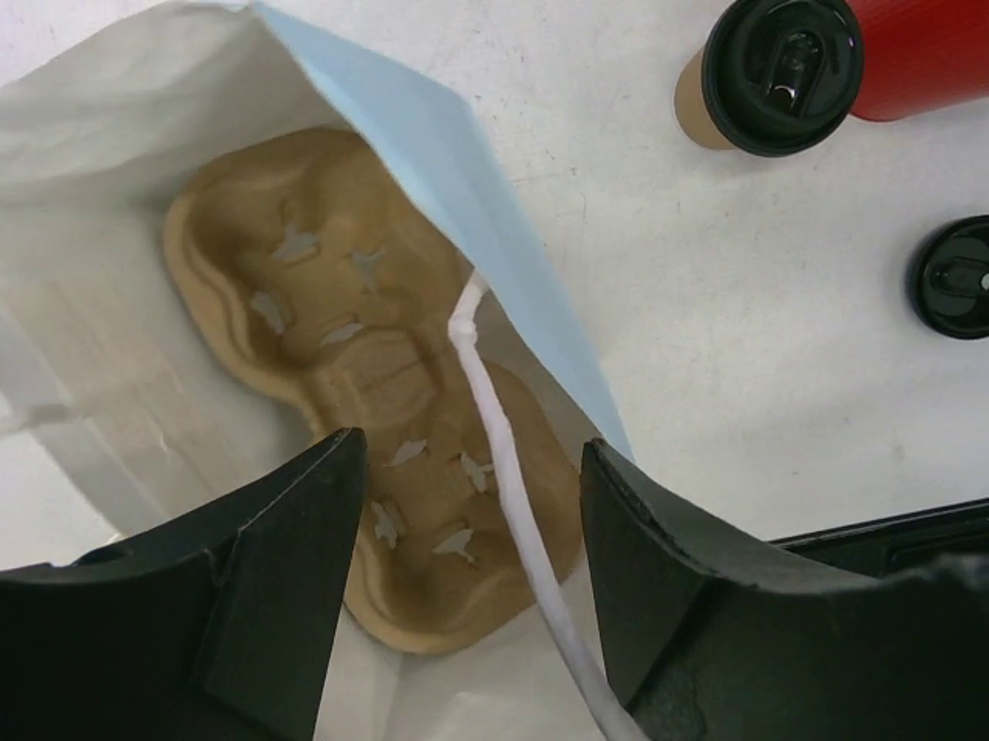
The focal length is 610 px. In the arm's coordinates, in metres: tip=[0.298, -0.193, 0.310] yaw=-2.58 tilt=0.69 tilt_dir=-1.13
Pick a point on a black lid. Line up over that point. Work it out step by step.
Black lid: pixel (781, 77)
Going straight down, the gripper lands at: (451, 318)
Error right in the image ≈ 0.173 m
Error up in the image ≈ 0.138 m
Image right, in the arm's axes = (cos(yaw), sin(yaw)) = (cos(-2.58), sin(-2.58)) = (-0.846, -0.533)
Image up, in the arm's axes = (-sin(yaw), cos(yaw)) = (0.533, -0.846)
Move = error right × image right + error up × image up = 0.173 × (-0.846, -0.533) + 0.138 × (0.533, -0.846) = (-0.073, -0.209) m
New position = tip + move = (0.298, -0.193) + (-0.073, -0.209) = (0.225, -0.402) m
Distance to move = √((-0.073)² + (-0.209)²) = 0.221 m
Lined up already (within 0.02 m)? 0.221 ≥ 0.02, so no
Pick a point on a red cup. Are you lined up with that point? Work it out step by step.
Red cup: pixel (924, 47)
Going straight down, the gripper lands at: (451, 318)
Error right in the image ≈ 0.262 m
Error up in the image ≈ 0.160 m
Image right, in the arm's axes = (cos(yaw), sin(yaw)) = (cos(-2.58), sin(-2.58)) = (-0.846, -0.533)
Image up, in the arm's axes = (-sin(yaw), cos(yaw)) = (0.533, -0.846)
Move = error right × image right + error up × image up = 0.262 × (-0.846, -0.533) + 0.160 × (0.533, -0.846) = (-0.136, -0.275) m
New position = tip + move = (0.298, -0.193) + (-0.136, -0.275) = (0.162, -0.468) m
Distance to move = √((-0.136)² + (-0.275)²) = 0.307 m
Lined up (within 0.02 m)? 0.307 ≥ 0.02, so no
